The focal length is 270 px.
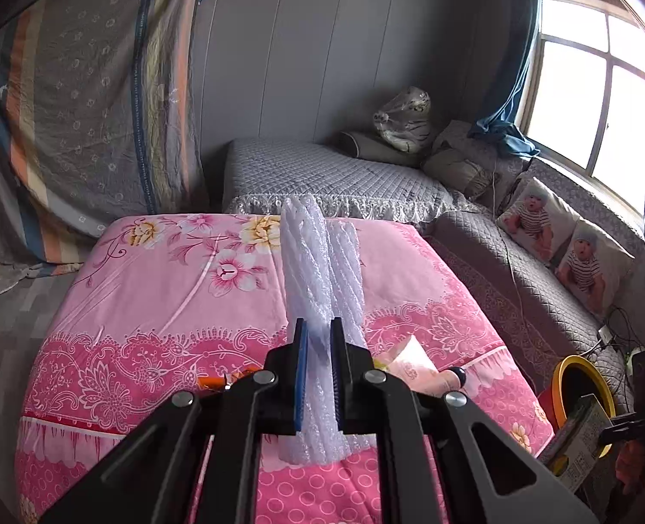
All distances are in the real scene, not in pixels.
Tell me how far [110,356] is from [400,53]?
229.3 cm

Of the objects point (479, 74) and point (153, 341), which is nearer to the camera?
point (153, 341)

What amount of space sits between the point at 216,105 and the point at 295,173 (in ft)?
2.763

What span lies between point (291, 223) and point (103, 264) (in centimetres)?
40.5

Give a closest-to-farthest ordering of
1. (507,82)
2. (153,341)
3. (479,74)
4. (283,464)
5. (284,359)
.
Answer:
(284,359)
(283,464)
(153,341)
(507,82)
(479,74)

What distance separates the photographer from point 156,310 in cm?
29.8

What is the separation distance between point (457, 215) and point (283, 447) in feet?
4.214

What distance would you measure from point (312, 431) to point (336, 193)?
99.0 centimetres

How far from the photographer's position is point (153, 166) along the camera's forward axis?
3.334ft

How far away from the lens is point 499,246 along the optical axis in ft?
3.159

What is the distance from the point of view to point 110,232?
0.403 metres

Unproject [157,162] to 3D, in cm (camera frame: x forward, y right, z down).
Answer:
(101.4, -78.6, -47.1)

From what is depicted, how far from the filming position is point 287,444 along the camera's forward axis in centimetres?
10.0

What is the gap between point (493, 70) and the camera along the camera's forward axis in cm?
147.1

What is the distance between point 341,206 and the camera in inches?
39.85

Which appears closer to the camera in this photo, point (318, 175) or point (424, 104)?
point (318, 175)

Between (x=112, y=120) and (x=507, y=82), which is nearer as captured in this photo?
(x=112, y=120)

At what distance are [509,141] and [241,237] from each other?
1.786 m

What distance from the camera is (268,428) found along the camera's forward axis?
63 millimetres

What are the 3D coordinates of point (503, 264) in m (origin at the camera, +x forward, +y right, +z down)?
(0.865, 0.712, 0.011)

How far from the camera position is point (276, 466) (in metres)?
0.188

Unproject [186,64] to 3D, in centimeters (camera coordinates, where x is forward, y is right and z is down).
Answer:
(84.1, -62.6, -91.2)

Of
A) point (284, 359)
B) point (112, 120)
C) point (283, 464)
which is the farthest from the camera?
point (112, 120)
